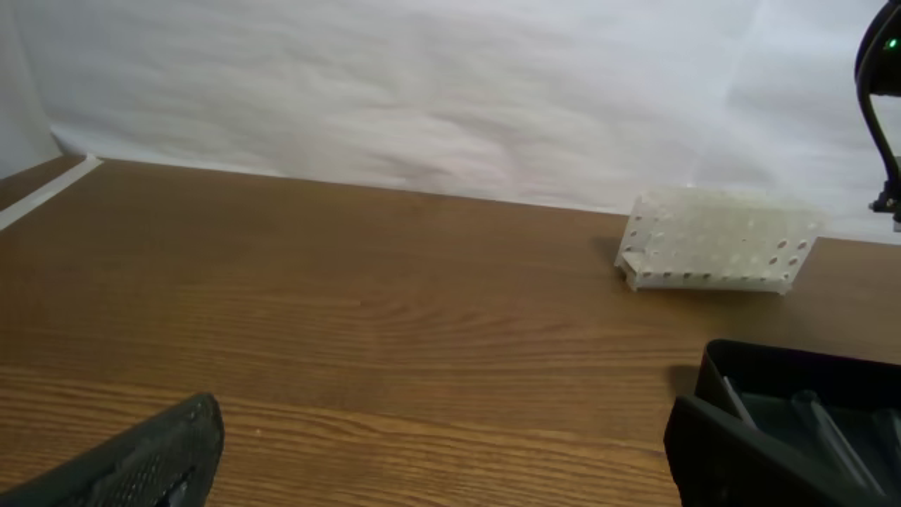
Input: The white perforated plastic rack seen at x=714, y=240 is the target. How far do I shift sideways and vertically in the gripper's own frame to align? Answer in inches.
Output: It's 10.1 inches right and 4.3 inches down.
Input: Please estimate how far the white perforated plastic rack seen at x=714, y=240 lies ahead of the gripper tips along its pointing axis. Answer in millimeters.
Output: Looks like 338 millimeters.
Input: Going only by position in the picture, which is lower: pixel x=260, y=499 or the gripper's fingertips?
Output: In the picture, pixel x=260, y=499 appears lower than the gripper's fingertips.
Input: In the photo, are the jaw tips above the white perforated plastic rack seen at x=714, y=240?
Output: No.
